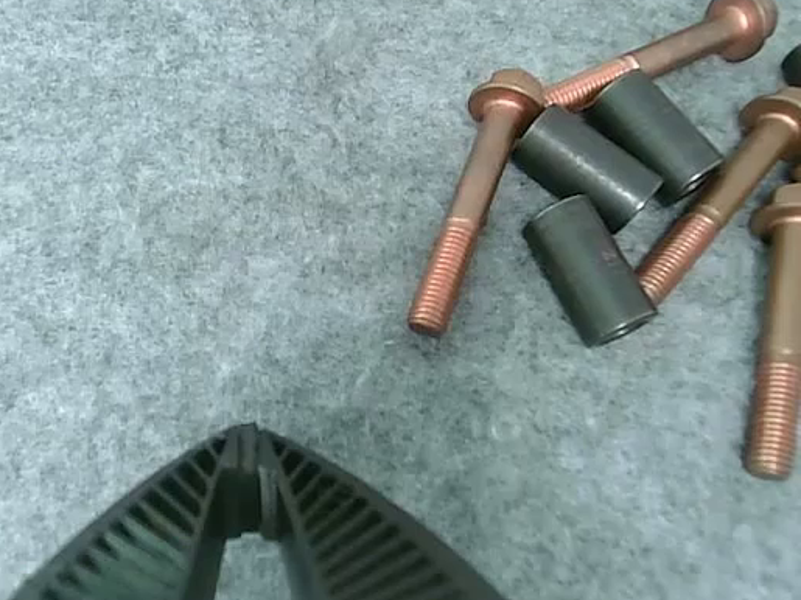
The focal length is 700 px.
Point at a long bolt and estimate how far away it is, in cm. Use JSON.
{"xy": [775, 223], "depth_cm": 18.1}
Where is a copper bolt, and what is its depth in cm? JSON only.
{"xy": [506, 103], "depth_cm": 18.5}
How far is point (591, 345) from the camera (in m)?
0.175
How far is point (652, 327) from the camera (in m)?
0.178
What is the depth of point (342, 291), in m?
0.177
